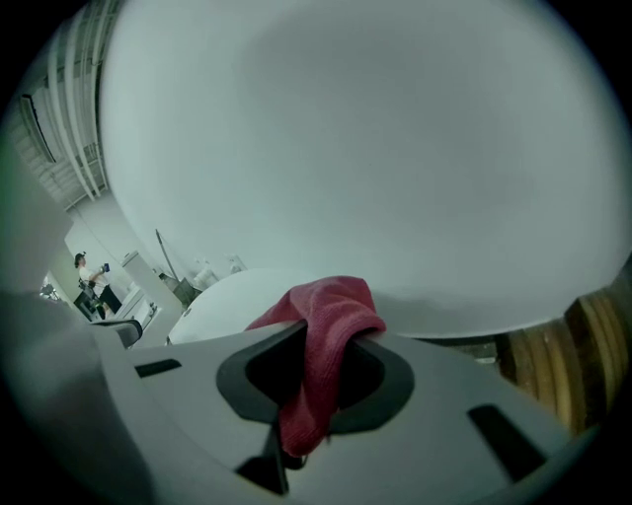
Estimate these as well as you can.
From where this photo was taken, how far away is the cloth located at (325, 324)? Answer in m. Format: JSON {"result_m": 0.090}
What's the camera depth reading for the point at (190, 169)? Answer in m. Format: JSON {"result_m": 0.312}
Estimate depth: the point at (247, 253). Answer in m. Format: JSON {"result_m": 0.429}
